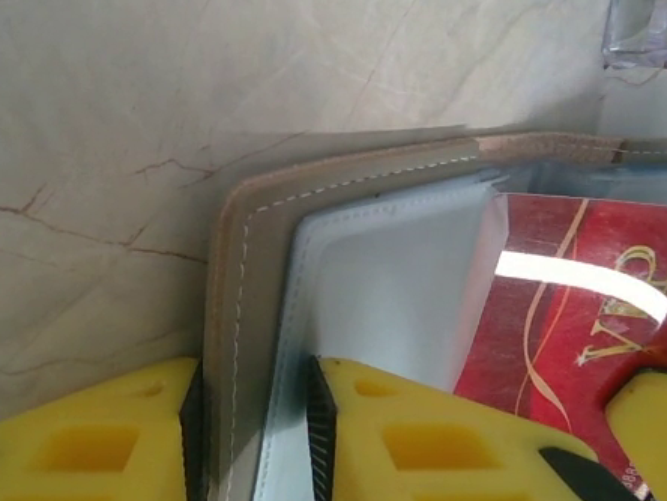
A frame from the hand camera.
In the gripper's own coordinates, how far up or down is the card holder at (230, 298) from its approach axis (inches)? up: 0.8
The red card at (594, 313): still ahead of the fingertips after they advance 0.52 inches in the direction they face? Yep.
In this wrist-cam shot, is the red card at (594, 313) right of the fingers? Yep.
